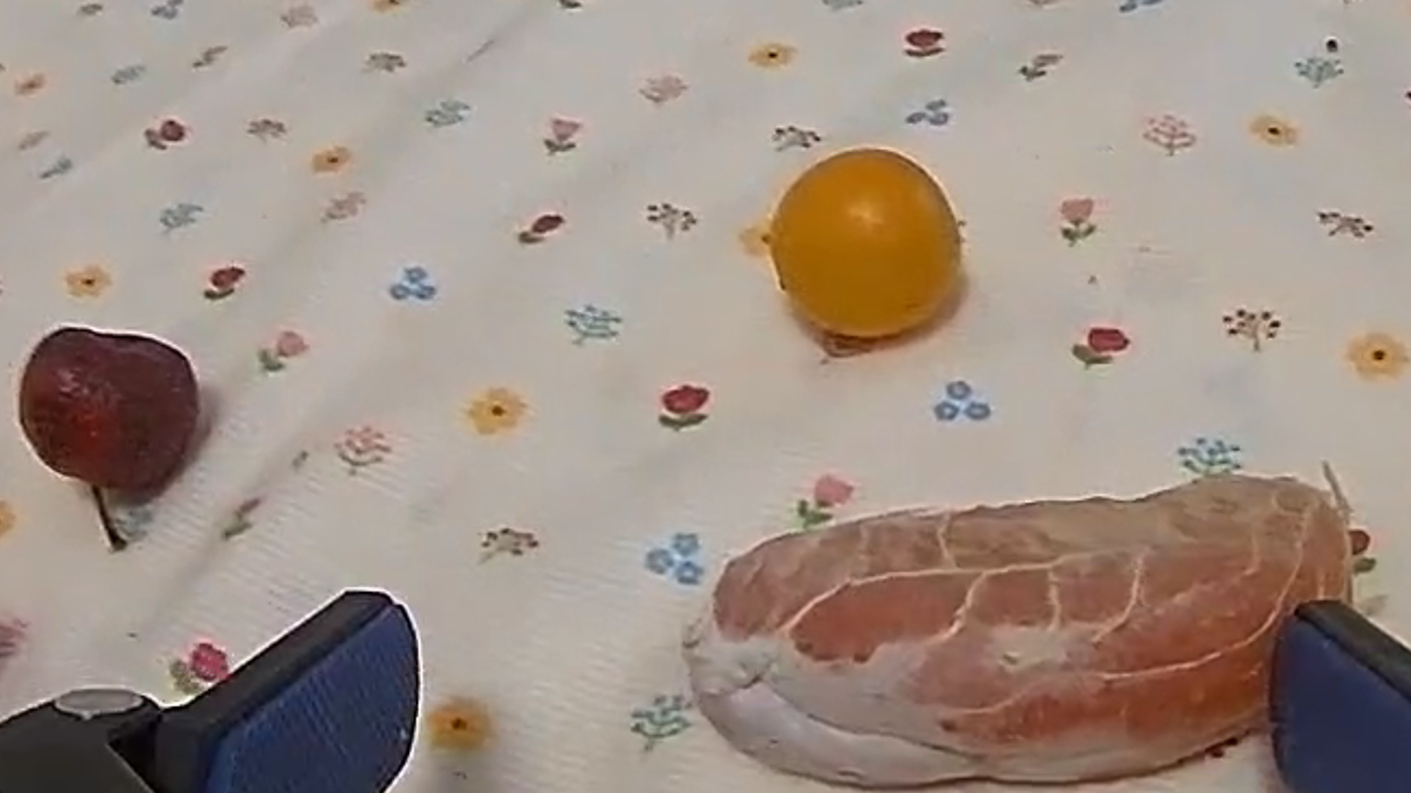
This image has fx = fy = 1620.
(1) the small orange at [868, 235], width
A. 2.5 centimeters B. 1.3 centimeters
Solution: A
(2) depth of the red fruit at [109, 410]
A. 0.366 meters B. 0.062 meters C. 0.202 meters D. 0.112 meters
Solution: C
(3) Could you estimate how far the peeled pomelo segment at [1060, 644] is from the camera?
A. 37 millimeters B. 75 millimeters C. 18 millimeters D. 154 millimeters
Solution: D
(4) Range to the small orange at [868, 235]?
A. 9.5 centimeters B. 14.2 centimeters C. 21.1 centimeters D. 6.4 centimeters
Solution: C
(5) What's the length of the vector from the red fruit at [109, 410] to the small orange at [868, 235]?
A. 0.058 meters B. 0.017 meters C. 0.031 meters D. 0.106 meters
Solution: D
